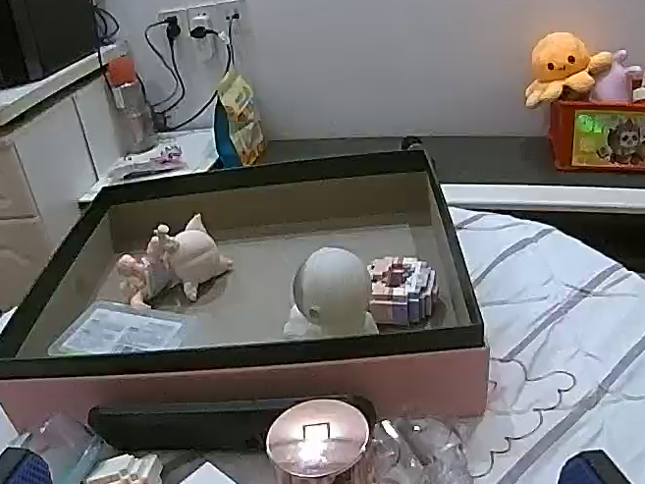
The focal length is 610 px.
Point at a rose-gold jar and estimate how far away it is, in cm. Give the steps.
Pixel: (320, 455)
Edges: (276, 469), (370, 455)
Apparent span = √((370 − 276)² + (469 − 455)²) = 95 px
Physical span ≈ 4.0 cm
Depth = focal length × physical span ÷ apparent span = 610 × 4.0 ÷ 95 = 25.7 cm
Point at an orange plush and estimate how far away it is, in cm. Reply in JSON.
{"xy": [560, 61], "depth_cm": 113.2}
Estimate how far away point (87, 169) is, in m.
1.407
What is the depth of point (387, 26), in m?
1.344
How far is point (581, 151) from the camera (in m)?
1.183
